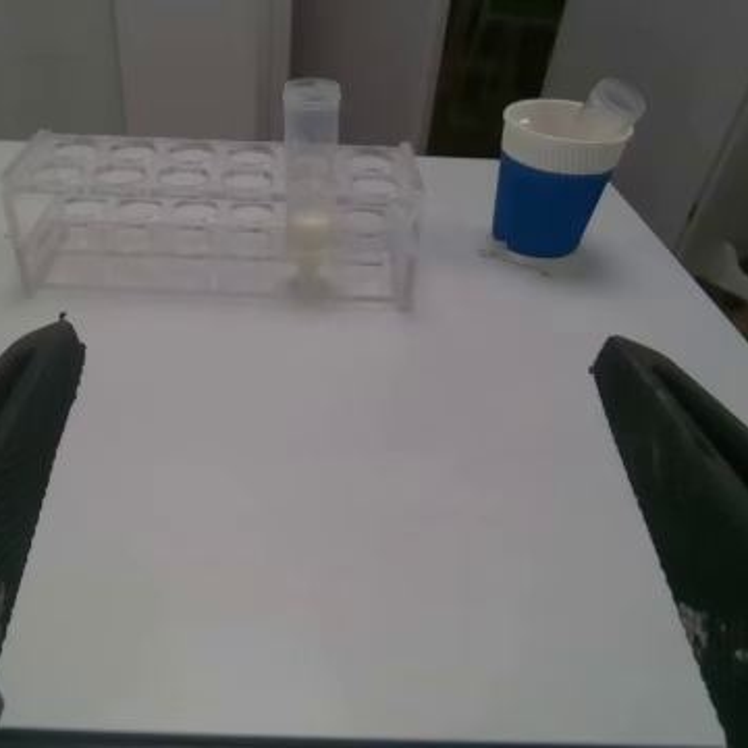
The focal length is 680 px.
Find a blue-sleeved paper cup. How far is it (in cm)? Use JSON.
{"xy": [557, 158], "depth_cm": 40.3}
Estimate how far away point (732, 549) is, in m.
0.084
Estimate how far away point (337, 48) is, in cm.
118.5
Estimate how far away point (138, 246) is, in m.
0.398
